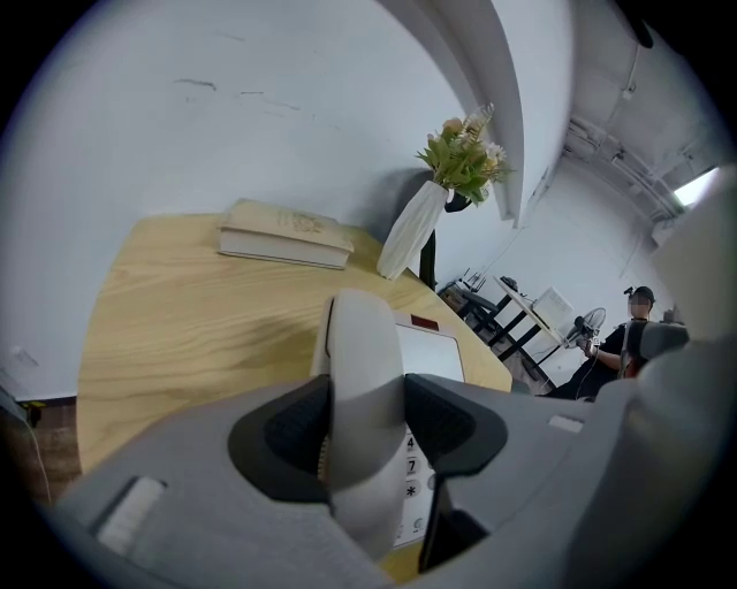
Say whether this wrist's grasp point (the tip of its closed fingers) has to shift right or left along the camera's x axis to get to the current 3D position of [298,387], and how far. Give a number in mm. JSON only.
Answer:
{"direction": "left", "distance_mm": 41}

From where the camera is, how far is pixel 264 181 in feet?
1.023

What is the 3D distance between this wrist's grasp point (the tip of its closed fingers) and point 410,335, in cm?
6.3

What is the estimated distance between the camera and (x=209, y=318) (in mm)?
148

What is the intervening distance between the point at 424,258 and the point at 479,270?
9.205 ft

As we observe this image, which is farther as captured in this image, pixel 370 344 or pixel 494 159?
pixel 494 159

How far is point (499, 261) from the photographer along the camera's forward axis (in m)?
2.533

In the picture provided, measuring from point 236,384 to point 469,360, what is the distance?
1.162ft

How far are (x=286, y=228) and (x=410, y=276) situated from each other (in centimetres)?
32.4

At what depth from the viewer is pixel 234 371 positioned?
0.127 metres

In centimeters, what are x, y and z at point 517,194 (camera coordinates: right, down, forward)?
(136.6, -89.4, 117.6)

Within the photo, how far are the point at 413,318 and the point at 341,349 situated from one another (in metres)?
0.107

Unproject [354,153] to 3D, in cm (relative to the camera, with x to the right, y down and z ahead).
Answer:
(-3.8, -36.8, 38.8)

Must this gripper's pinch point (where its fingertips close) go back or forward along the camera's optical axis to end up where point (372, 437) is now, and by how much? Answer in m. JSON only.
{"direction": "back", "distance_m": 0.038}

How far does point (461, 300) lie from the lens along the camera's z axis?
1886 millimetres

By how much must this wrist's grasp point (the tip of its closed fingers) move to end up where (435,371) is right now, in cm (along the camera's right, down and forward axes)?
(5.7, 2.2, 4.2)

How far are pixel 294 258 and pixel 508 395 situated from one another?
306 mm

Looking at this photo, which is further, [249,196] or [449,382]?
[249,196]

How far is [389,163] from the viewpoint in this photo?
47.0cm

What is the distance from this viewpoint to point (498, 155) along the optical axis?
0.746ft

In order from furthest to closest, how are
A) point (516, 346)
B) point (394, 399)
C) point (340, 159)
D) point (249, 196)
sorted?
point (516, 346) → point (340, 159) → point (249, 196) → point (394, 399)

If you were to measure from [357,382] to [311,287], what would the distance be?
0.201m

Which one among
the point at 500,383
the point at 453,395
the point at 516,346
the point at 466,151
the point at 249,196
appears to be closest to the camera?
the point at 453,395

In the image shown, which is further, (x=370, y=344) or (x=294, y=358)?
(x=294, y=358)

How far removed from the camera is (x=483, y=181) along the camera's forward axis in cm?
24.3

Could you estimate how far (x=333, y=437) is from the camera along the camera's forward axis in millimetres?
70

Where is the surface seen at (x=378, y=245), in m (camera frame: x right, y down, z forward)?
(0.031, -0.147, 0.533)
